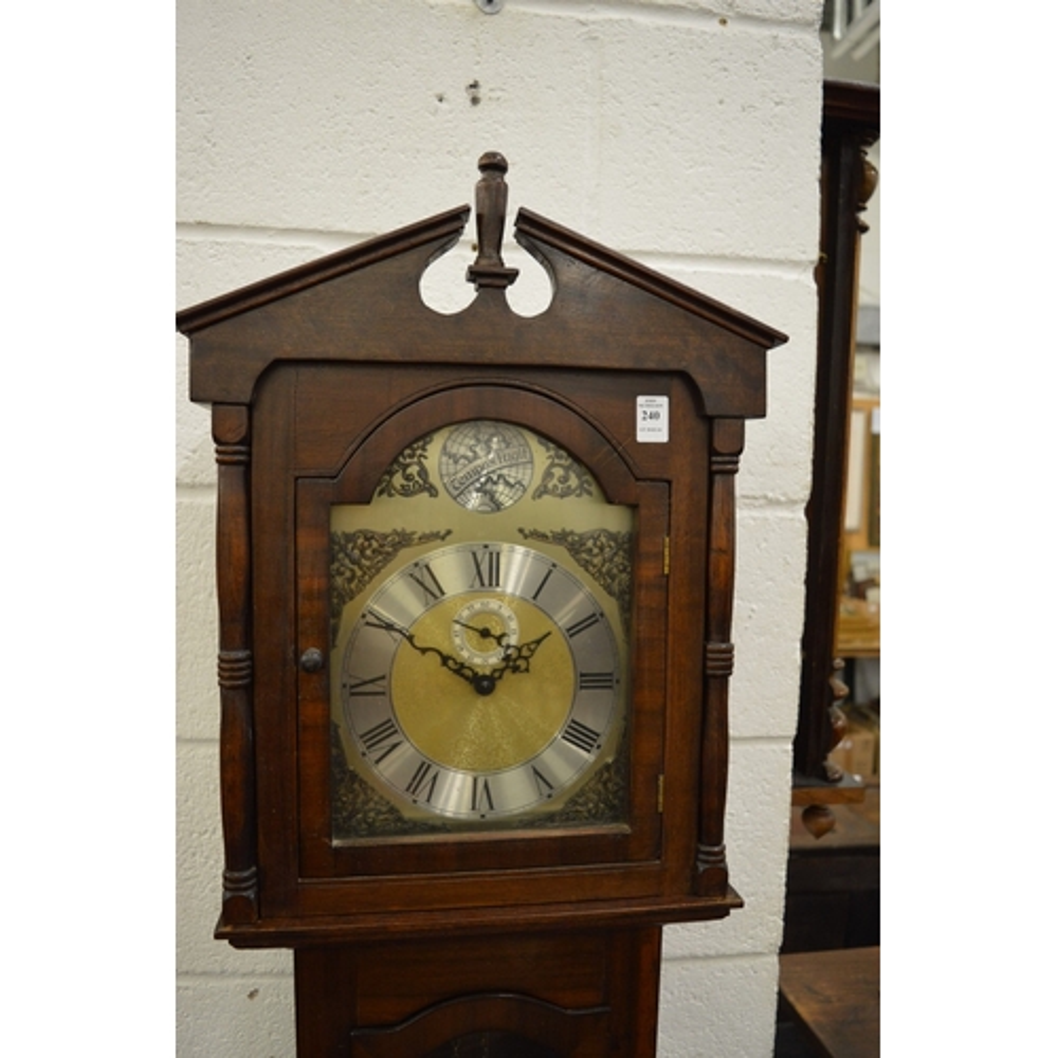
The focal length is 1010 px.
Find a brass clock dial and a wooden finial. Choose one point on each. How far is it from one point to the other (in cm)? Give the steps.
Brass clock dial: pixel (479, 640), depth ≈ 82.8 cm
Wooden finial: pixel (491, 225), depth ≈ 81.2 cm
Offset in the image plane ≈ 33.7 cm
Depth offset = 82.8 − 81.2 = 1.6 cm
Distance = √(offset in the image plane² + depth offset²) = √(33.7² + 1.6²) = 33.7 cm
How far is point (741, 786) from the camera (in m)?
1.154
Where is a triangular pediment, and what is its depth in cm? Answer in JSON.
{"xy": [485, 329], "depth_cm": 80.1}
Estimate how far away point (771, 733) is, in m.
1.155
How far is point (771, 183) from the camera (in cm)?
111.9
